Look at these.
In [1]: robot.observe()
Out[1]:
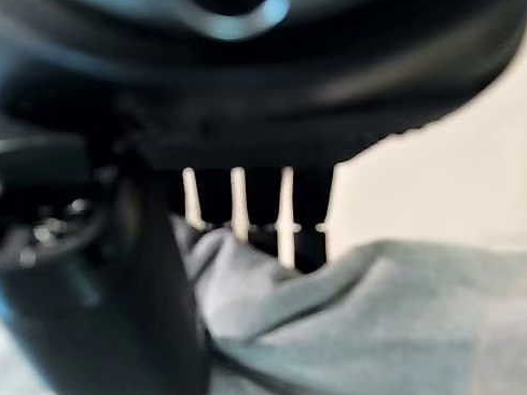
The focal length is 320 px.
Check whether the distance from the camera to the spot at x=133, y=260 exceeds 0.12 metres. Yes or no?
No
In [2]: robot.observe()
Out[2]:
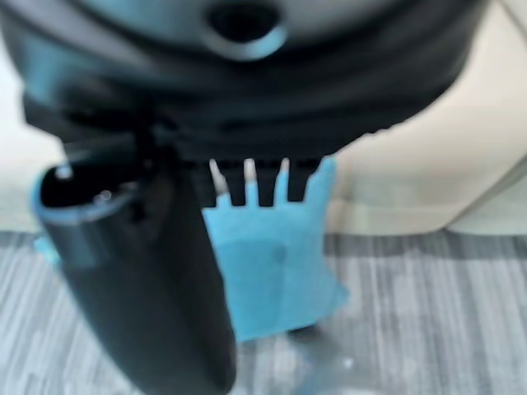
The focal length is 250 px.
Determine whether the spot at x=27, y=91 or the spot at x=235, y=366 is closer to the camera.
Closer: the spot at x=27, y=91
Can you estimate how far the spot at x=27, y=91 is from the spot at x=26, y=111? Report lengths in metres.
Best guess: 0.006 metres.
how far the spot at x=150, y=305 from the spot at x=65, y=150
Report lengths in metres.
Straight line: 0.048 metres.
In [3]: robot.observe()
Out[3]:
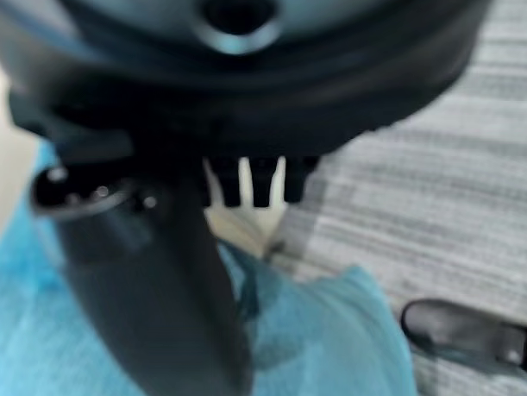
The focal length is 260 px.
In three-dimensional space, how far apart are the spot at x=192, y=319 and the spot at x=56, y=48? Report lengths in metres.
My estimate is 0.070 metres.
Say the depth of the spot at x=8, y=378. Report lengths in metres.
Its depth is about 0.076 metres.
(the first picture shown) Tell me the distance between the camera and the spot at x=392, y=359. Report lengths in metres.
Estimated at 0.116 metres.
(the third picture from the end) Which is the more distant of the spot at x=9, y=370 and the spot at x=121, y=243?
The spot at x=9, y=370 is farther.
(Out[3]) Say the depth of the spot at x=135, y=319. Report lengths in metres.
Maybe 0.067 metres.
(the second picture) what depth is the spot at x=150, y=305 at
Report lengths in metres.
Looks like 0.072 metres.
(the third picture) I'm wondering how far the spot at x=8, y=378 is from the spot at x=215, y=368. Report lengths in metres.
It comes to 0.065 metres.
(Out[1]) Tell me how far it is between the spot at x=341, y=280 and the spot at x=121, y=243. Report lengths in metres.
Estimated: 0.082 metres.
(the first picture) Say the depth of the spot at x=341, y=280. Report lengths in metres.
Estimated at 0.118 metres.
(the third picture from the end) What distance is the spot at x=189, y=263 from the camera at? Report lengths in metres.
0.124 metres from the camera.
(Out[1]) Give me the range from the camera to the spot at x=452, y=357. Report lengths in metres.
It's about 0.120 metres away.
